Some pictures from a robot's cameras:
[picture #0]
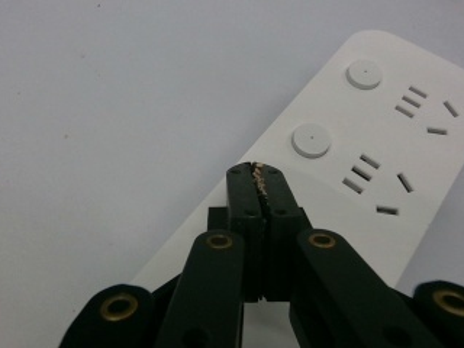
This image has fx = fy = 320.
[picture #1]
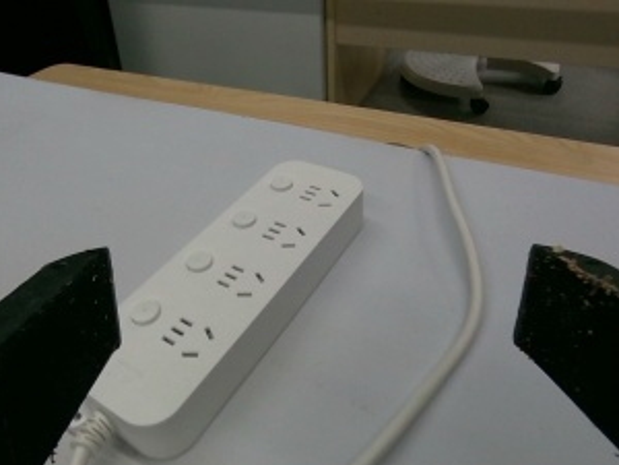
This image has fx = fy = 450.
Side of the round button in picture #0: right.
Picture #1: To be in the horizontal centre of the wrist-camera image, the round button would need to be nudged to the right.
